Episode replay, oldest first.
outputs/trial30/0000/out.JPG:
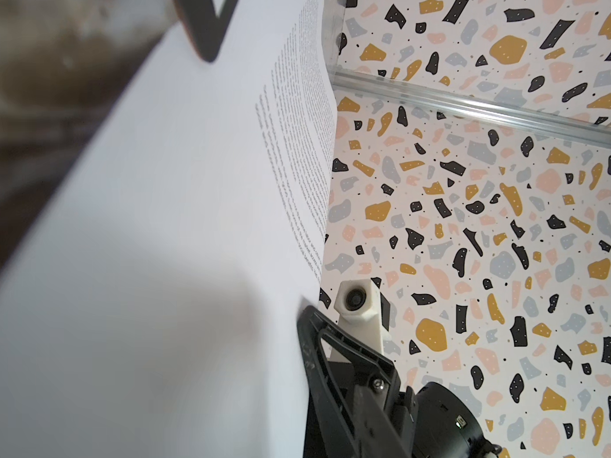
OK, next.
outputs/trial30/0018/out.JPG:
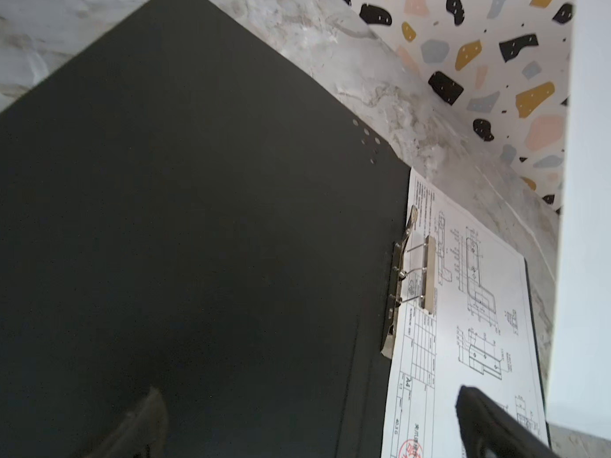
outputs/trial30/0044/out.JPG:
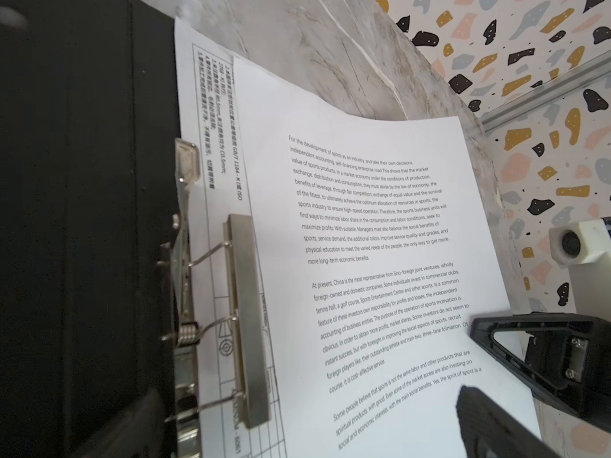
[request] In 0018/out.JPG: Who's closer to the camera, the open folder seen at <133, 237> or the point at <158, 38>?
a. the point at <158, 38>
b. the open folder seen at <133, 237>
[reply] b.
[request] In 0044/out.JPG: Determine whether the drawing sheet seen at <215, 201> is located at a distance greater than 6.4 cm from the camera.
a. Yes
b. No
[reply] a.
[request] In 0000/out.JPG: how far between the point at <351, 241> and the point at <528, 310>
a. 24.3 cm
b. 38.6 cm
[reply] b.
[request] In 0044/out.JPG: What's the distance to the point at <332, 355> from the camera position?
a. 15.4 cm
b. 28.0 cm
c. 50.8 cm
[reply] a.
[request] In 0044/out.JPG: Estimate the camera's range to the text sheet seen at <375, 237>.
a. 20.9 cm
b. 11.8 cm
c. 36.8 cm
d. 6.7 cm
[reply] a.
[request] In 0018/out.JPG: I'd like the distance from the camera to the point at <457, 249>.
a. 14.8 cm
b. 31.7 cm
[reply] b.
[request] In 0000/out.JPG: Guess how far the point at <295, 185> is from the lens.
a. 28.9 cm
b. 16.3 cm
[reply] b.
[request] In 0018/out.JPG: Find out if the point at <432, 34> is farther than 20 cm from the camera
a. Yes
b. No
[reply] a.
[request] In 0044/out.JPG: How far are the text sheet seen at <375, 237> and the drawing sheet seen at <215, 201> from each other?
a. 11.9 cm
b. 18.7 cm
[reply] a.
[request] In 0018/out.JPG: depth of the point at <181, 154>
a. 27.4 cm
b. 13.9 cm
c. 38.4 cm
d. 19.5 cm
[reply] d.
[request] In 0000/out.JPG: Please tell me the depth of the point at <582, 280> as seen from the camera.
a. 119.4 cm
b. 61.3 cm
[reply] b.
